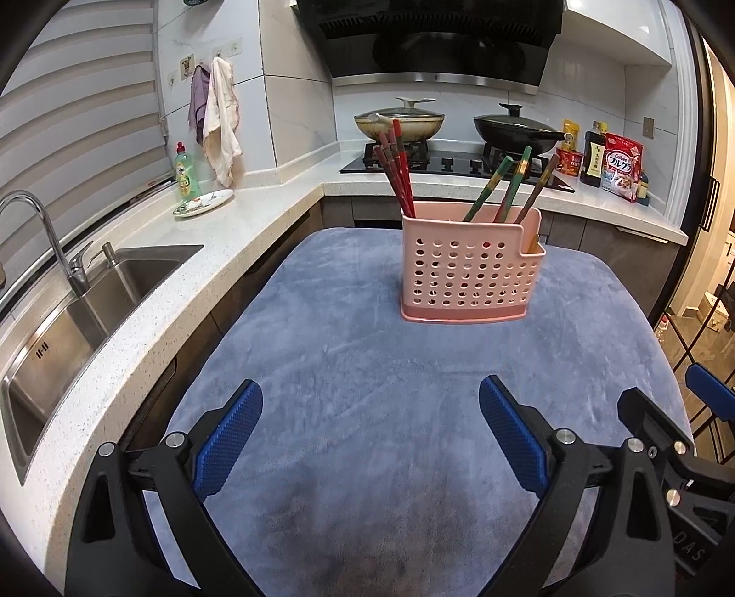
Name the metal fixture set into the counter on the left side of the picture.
It is a stainless steel sink with a tap.

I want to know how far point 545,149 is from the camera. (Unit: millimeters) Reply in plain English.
The camera is 722 millimetres from point 545,149.

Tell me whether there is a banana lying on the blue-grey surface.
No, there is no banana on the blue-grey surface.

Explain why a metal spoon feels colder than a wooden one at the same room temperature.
Metal conducts heat away from your hand faster than wood does.

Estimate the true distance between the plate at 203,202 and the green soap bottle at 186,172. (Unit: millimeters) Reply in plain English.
About 192 millimetres, straight-line.

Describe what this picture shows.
A gripper reaches over a blue-grey surface in a kitchen, where a pink holder of chopsticks stands in front of a counter with a sink, a stove and pans.

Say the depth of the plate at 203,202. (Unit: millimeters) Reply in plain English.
723 millimetres.

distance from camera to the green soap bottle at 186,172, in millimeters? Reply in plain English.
Its depth is about 759 millimetres.

